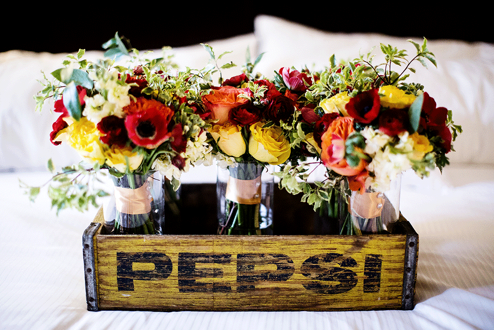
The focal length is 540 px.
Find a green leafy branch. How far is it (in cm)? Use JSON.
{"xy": [69, 188], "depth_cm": 72.4}
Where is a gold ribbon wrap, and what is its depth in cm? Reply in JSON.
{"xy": [133, 200], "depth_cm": 80.7}
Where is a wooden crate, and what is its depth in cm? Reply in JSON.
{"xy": [250, 269], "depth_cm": 79.5}
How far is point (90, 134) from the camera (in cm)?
71.2
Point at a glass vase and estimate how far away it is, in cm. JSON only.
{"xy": [245, 199], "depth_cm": 86.5}
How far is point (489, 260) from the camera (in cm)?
94.3
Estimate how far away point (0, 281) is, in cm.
87.8
